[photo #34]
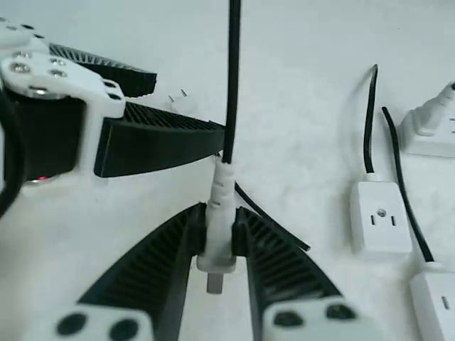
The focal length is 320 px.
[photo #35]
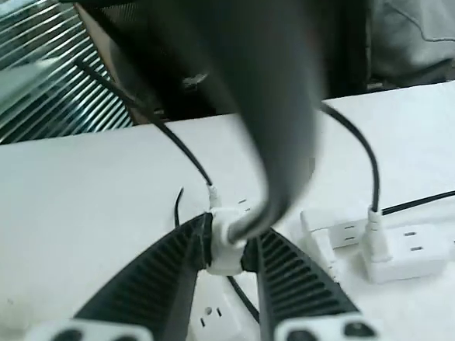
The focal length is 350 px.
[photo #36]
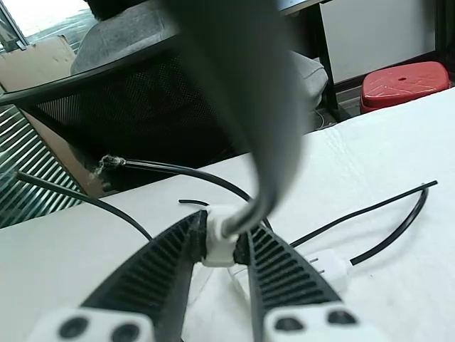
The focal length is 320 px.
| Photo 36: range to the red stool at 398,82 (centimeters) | 122 |
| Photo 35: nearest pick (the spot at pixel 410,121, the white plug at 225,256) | white plug at 225,256 |
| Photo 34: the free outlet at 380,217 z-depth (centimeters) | 21 |
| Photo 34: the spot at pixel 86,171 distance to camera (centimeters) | 12 |
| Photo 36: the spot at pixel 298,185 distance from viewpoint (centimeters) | 36 |
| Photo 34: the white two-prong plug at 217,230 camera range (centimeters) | 12 |
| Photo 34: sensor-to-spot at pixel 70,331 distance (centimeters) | 7 |
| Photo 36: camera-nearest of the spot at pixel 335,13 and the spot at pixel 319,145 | spot at pixel 319,145 |
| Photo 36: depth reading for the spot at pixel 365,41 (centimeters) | 185 |
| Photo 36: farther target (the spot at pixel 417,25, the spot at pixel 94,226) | spot at pixel 417,25 |
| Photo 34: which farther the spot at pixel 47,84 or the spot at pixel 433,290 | spot at pixel 433,290 |
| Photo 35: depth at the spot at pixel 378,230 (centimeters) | 23 |
